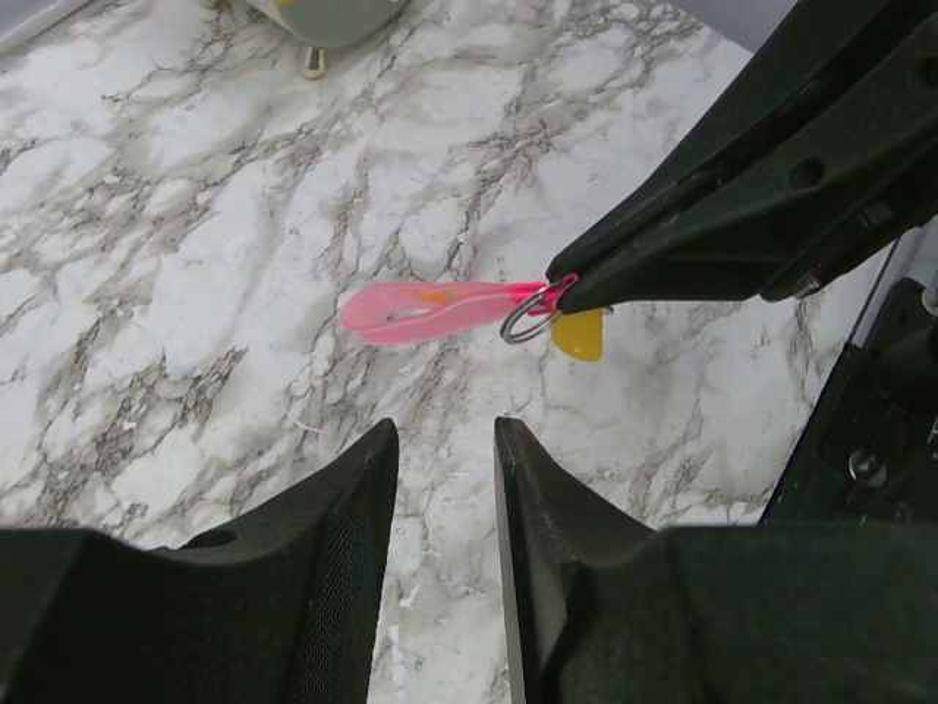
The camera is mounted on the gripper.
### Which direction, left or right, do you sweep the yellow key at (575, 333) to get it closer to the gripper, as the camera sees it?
left

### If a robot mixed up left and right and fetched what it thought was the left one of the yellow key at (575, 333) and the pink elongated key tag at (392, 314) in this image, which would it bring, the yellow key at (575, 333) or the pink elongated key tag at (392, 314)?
the yellow key

